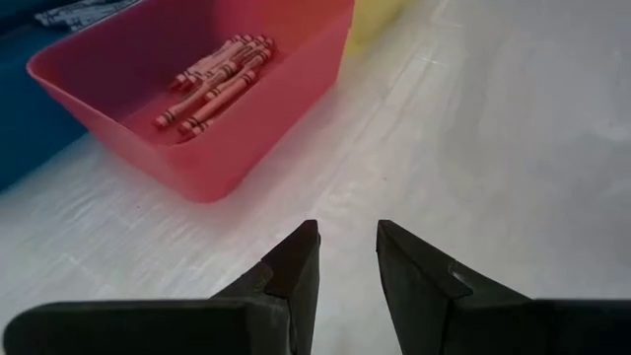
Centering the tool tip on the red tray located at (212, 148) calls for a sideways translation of 7 centimetres to the left.
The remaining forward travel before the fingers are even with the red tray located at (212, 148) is 7 centimetres.
